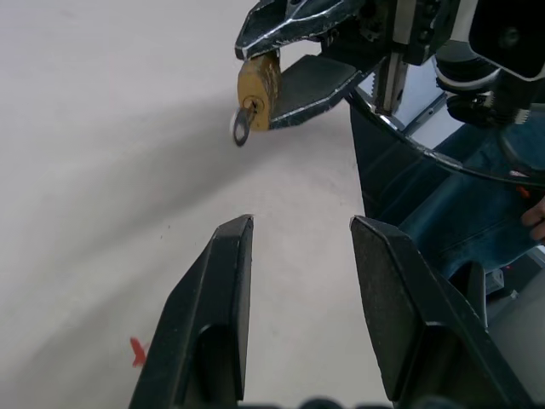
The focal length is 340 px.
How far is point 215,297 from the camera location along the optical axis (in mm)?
65

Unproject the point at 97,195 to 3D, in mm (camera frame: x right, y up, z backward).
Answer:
(-103, 6, -196)

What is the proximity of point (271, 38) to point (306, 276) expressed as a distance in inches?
6.81

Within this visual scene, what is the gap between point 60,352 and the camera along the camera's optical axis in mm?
144

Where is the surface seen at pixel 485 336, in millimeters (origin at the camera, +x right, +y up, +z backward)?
(40, -25, -62)

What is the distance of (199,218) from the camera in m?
0.225

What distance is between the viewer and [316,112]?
0.133 metres

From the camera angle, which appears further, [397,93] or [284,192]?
[284,192]

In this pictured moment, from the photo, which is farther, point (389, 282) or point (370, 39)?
point (370, 39)

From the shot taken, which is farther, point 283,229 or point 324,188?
point 324,188

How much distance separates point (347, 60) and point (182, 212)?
0.449ft

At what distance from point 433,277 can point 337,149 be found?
0.317 meters

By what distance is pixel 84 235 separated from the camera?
0.585ft

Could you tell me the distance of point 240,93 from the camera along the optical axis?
0.110 meters

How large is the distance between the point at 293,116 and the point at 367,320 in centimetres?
7.7

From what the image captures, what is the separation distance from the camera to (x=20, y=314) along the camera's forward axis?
0.143 meters

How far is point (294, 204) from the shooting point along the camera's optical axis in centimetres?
28.3
